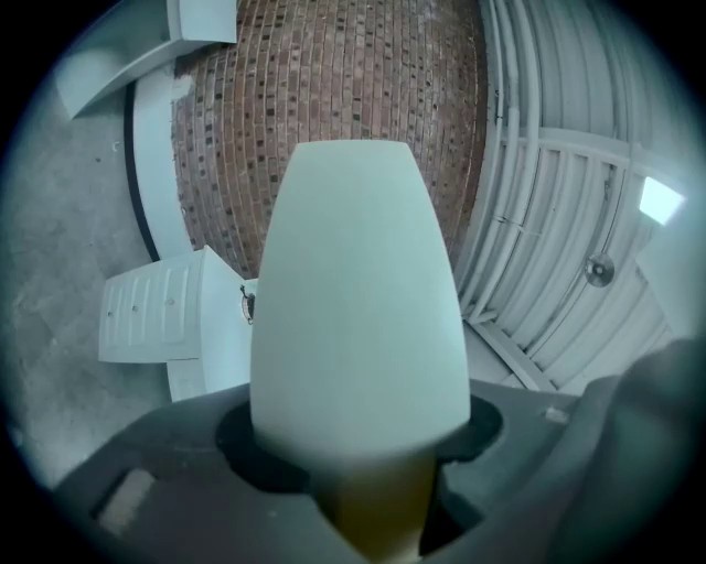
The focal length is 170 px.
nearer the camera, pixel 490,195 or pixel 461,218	Pixel 490,195.
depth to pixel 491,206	1042 mm.
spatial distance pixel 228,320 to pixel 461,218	1733 mm.
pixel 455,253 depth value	1449 mm.
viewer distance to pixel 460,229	1306 mm.
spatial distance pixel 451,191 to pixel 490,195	320 mm.
